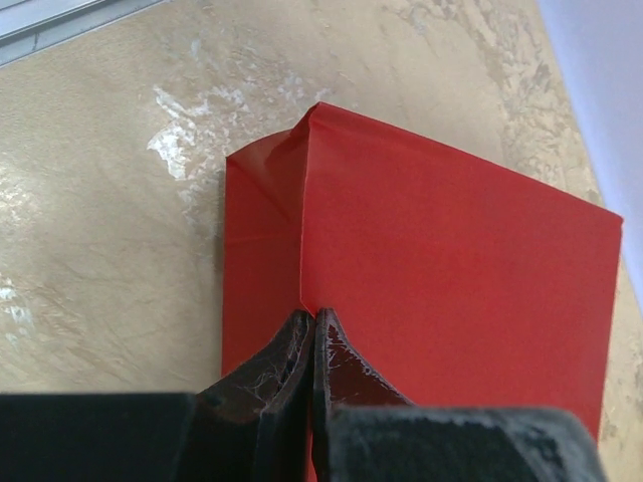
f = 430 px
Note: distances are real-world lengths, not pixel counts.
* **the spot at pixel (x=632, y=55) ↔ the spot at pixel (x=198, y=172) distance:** 358mm
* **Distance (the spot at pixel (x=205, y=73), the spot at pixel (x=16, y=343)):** 146mm
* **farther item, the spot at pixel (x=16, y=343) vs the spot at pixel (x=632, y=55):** the spot at pixel (x=632, y=55)
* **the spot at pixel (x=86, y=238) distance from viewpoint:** 192mm
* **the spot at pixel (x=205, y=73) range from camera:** 216mm
